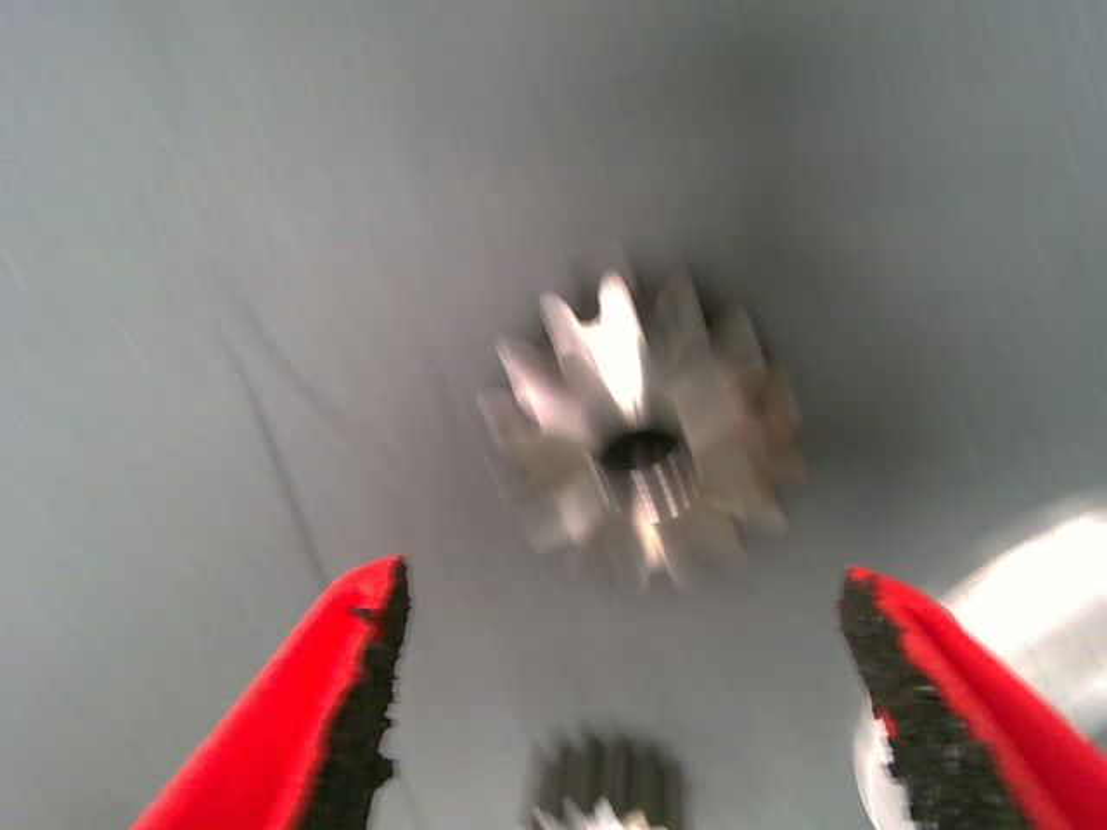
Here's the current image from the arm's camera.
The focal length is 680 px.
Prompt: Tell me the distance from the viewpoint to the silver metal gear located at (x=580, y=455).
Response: 141 millimetres

